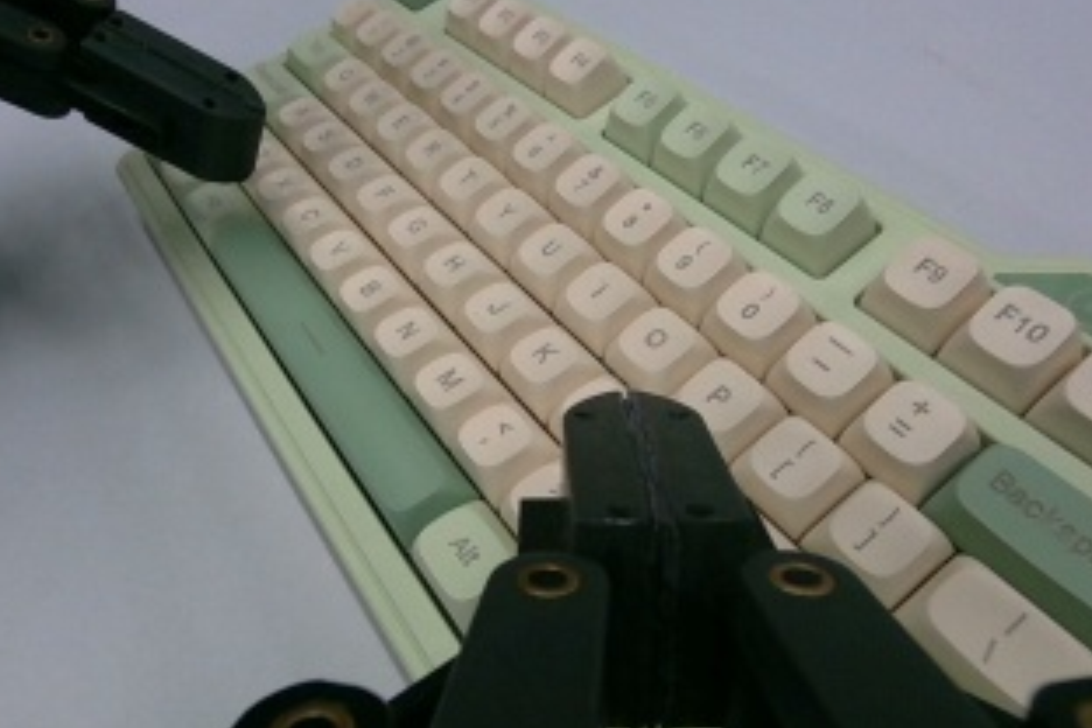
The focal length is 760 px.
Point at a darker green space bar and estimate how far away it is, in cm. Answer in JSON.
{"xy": [397, 460], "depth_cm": 15.3}
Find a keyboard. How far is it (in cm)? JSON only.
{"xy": [519, 236], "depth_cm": 18.1}
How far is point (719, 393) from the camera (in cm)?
14.3
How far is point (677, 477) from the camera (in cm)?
8.1
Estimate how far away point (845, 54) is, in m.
0.24
